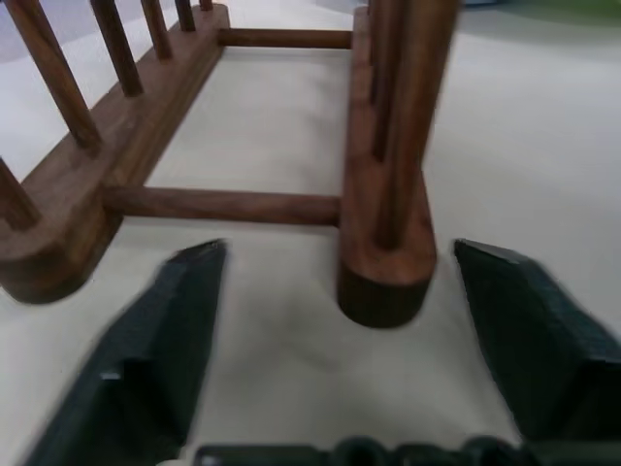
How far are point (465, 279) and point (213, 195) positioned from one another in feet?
0.267

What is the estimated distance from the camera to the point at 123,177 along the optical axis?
133mm

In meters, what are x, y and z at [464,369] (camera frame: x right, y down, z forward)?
(0.038, 0.034, 0.095)

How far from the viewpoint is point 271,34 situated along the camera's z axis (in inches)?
9.20

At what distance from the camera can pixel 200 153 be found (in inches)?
6.57

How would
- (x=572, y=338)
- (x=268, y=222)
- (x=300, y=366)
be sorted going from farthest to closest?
(x=268, y=222) → (x=300, y=366) → (x=572, y=338)

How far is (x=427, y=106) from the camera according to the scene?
0.077 m

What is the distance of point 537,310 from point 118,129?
0.147 meters

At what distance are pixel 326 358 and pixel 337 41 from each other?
0.666 feet

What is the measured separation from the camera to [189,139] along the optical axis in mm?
175

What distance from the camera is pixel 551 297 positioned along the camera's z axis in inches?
2.74

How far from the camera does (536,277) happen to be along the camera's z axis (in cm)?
7.4

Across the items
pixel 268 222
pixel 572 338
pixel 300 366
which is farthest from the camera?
pixel 268 222

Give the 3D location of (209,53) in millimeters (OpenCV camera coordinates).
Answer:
(-59, -105, 220)

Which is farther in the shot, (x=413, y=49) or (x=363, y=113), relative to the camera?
(x=363, y=113)

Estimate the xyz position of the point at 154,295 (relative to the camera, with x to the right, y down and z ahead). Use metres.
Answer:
(-0.029, 0.011, 0.070)

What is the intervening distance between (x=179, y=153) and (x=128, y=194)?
48mm

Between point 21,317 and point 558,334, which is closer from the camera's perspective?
point 558,334

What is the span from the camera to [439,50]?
2.88 inches

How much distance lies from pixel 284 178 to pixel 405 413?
0.311 feet

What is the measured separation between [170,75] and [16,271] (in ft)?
0.390

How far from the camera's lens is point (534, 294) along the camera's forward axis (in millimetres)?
72
